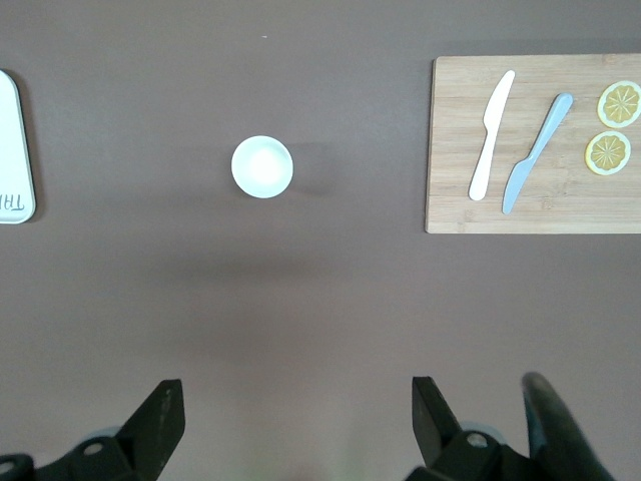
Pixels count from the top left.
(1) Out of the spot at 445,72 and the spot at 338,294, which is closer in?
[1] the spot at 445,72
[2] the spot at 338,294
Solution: [1] the spot at 445,72
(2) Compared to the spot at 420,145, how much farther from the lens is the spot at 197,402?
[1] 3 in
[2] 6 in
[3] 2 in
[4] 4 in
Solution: [4] 4 in
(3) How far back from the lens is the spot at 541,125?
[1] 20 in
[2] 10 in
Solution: [1] 20 in
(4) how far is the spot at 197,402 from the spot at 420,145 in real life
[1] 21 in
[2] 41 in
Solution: [1] 21 in
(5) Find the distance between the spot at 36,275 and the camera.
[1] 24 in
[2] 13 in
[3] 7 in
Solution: [1] 24 in
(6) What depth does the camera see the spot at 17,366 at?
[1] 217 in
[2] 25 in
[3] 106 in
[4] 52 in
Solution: [2] 25 in
